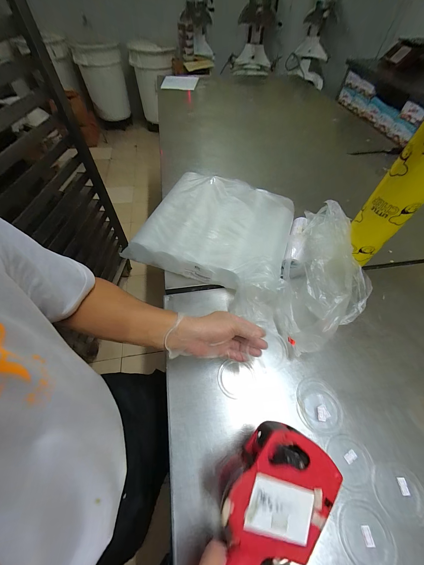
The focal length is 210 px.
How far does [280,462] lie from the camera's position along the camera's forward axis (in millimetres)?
277

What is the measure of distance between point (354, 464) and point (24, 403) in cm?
47.5

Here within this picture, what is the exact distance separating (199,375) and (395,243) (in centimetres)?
71.8

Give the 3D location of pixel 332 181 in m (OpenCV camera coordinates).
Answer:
(0.813, -0.685, 1.437)

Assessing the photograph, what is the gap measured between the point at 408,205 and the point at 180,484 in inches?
25.88

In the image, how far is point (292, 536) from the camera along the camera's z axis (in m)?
0.254

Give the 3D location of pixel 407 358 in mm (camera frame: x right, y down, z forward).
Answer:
(432, 169, 469)

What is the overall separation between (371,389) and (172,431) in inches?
15.51

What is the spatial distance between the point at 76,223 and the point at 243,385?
1.427 m

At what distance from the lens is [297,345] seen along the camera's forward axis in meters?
0.429

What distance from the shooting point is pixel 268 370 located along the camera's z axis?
433mm

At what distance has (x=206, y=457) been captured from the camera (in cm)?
35.1

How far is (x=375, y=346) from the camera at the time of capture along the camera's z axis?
0.483 meters

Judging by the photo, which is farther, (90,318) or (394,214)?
(394,214)

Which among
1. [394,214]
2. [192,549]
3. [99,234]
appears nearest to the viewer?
[192,549]

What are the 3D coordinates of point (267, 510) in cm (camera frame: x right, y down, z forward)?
(6.8, 27.6, 25.7)

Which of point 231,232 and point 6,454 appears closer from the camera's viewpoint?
point 6,454

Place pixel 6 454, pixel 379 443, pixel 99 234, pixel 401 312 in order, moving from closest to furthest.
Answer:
pixel 6 454
pixel 379 443
pixel 401 312
pixel 99 234

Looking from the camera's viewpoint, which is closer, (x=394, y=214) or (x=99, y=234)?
(x=394, y=214)

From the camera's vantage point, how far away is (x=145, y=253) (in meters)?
0.527

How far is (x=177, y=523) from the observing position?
0.309 metres

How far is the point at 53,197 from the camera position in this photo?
3.991 ft

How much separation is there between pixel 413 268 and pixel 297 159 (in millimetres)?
929
